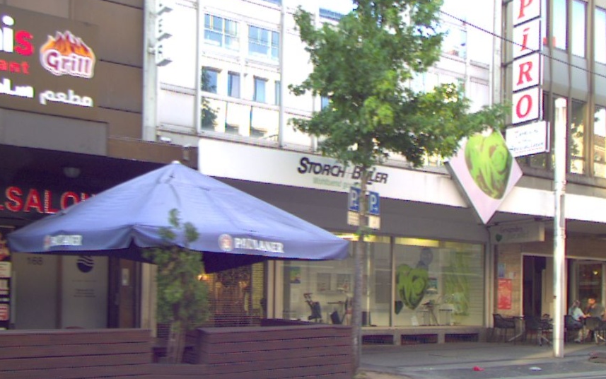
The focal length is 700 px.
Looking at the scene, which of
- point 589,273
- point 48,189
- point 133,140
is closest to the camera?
point 133,140

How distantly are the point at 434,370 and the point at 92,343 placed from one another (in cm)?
676

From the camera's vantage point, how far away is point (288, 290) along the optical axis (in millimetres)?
16480

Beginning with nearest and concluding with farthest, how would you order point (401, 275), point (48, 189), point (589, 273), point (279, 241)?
1. point (279, 241)
2. point (48, 189)
3. point (401, 275)
4. point (589, 273)

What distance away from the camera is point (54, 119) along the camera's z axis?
1096 cm

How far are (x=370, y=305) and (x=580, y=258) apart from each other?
30.1 ft

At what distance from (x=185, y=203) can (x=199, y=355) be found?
83.3 inches

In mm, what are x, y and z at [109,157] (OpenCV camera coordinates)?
(-3309, -534, 11878)

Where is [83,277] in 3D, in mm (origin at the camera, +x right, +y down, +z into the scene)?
(-4512, 1704, 13877)

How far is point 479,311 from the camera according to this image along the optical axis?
20.4 meters

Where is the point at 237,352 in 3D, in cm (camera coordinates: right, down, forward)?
(-89, 212, 927)

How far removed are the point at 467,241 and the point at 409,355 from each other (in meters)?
6.85

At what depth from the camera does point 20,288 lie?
13.1 meters

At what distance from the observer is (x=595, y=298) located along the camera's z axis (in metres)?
23.8

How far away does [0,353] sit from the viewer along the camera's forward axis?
7.51 m

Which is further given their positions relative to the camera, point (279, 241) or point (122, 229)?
point (279, 241)

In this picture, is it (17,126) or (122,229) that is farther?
(17,126)

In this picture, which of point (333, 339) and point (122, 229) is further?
point (333, 339)

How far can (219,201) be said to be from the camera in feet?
34.5

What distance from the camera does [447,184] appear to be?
1592cm

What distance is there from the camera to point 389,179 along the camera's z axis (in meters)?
14.9

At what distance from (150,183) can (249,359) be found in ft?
9.16

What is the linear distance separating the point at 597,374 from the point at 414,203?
5.88 m
